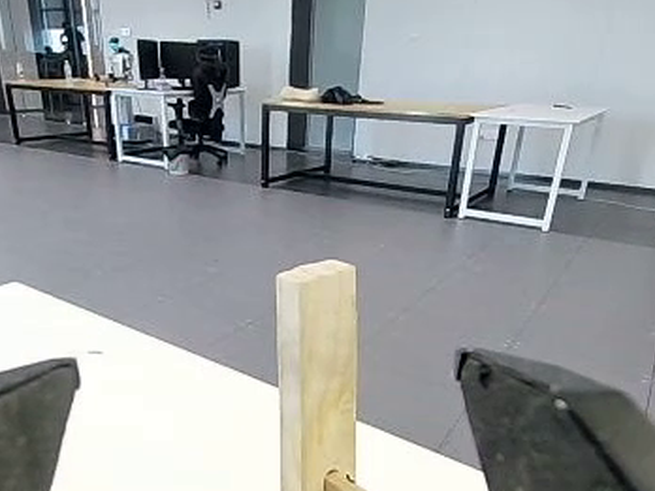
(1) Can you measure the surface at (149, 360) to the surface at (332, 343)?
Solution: around 42.3 cm
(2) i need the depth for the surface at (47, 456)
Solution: around 8.3 cm
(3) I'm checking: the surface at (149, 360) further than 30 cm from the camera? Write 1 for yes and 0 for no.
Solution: 1
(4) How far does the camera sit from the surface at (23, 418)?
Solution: around 7.6 cm
